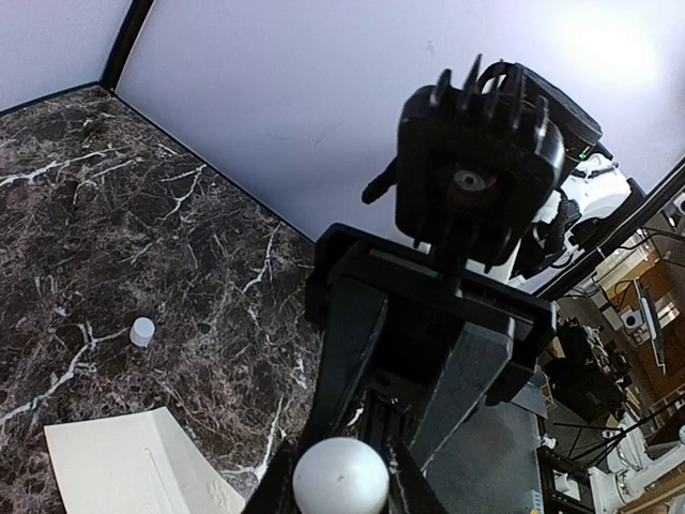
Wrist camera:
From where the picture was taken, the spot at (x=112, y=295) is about 35.9 cm away.
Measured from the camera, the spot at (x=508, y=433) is 65.3 cm away.
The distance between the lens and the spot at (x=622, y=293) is 64.7 cm.
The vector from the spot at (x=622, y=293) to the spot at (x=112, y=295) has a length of 94.2 cm.
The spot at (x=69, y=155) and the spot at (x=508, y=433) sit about 94.2 cm from each other.
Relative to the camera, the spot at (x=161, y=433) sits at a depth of 29.9 cm.
